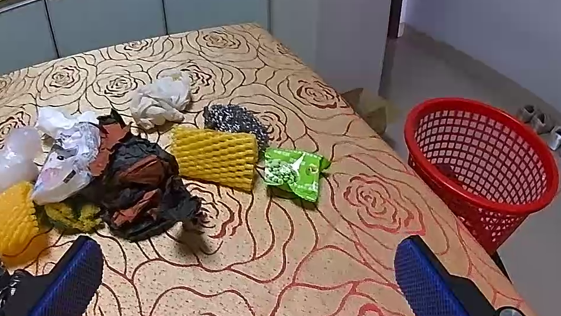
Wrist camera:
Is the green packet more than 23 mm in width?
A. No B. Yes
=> B
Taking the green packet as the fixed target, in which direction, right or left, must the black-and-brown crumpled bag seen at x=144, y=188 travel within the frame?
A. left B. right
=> B
